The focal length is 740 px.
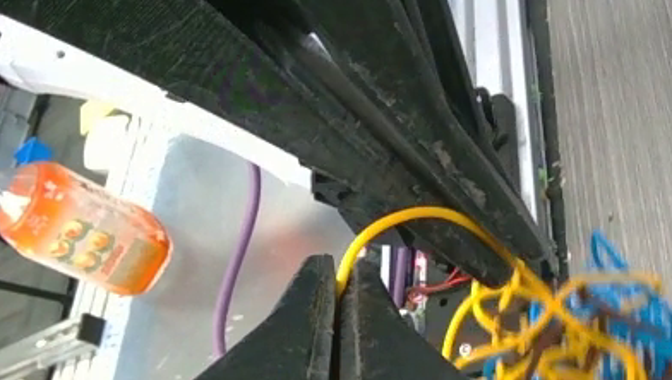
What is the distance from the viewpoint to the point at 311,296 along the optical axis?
115mm

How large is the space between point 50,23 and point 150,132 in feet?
2.74

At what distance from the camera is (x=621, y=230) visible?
1.395ft

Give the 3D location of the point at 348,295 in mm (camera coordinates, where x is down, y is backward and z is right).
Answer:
(17, -121, 2)

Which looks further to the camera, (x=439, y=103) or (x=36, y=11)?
(x=439, y=103)

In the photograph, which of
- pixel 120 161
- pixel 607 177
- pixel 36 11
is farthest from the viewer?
pixel 120 161

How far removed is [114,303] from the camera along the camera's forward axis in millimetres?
795

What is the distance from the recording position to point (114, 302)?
0.80m

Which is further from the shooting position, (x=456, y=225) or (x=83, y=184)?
(x=83, y=184)

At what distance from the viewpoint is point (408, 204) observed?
5.67 inches

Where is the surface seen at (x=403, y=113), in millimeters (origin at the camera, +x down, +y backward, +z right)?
(-14, -134, 12)

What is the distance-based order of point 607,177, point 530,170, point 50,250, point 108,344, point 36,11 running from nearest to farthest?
point 36,11 < point 607,177 < point 530,170 < point 50,250 < point 108,344

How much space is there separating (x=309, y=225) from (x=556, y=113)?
0.23 meters

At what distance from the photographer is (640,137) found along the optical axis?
44.3 centimetres

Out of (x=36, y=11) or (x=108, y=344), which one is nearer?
(x=36, y=11)

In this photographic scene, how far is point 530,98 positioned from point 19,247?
1.529 feet

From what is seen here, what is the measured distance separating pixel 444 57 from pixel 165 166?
0.71m

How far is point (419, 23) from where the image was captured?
15.6 cm

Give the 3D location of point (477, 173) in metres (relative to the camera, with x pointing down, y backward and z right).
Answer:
(-0.003, -0.142, 0.027)

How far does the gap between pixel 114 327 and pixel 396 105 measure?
2.301ft

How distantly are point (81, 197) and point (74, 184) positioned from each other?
1.5 cm

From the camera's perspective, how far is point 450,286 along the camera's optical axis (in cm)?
48.2

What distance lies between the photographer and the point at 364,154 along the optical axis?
138 mm
